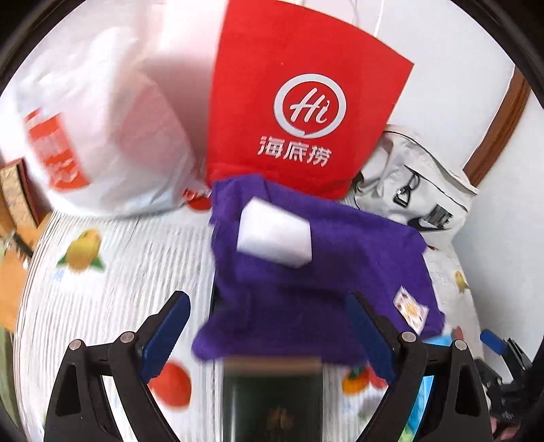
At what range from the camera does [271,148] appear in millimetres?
248

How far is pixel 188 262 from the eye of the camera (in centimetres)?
23.0

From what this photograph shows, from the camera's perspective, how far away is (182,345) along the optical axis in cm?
17.5

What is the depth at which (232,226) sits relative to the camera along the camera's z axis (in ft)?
0.714

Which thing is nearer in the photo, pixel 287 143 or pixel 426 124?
pixel 287 143

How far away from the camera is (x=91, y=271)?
0.599 feet

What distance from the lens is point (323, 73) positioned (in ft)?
0.549

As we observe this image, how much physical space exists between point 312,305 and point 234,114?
0.235 metres

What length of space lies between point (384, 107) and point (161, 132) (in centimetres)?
26.8

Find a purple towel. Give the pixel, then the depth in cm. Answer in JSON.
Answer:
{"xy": [323, 272], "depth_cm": 25.2}

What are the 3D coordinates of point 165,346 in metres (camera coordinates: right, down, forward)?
(-0.045, 0.048, 0.074)

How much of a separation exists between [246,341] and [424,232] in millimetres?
380

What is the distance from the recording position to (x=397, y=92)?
17.8 cm

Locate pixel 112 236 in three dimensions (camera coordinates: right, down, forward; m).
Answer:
(-0.202, 0.000, 0.216)

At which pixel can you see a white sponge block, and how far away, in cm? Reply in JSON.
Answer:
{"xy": [275, 238], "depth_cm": 21.6}

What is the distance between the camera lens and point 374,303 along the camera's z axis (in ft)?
0.812

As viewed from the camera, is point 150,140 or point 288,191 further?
point 288,191

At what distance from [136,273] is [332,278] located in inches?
9.32

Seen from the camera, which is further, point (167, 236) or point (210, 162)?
point (210, 162)
